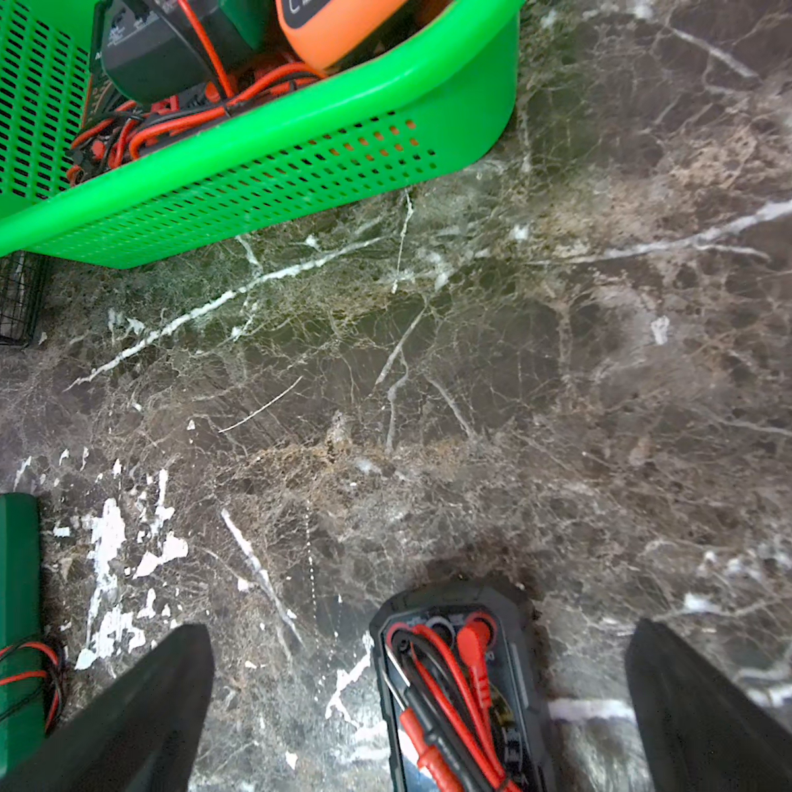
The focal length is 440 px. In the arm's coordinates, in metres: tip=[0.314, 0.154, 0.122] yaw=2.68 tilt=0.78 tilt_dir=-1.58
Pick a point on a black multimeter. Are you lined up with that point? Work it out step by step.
Black multimeter: at (523, 660)
Spot straight below the gripper: (511, 582)
Gap right in the image ≈ 0.005 m
Gap up in the image ≈ -0.024 m
Image right, in the arm's axes = (cos(yaw), sin(yaw)) = (cos(2.68), sin(2.68)) = (-0.895, 0.445)
Image up, in the arm's axes = (-sin(yaw), cos(yaw)) = (-0.445, -0.895)
Move = gap right × image right + gap up × image up = 0.005 × (-0.895, 0.445) + (-0.024) × (-0.445, -0.895) = (0.006, 0.024) m
New position = tip + move = (0.314, 0.154) + (0.006, 0.024) = (0.320, 0.178) m
Distance to move = √(0.006² + 0.024²) = 0.025 m
Lined up (within 0.02 m)? 0.025 ≥ 0.02, so no
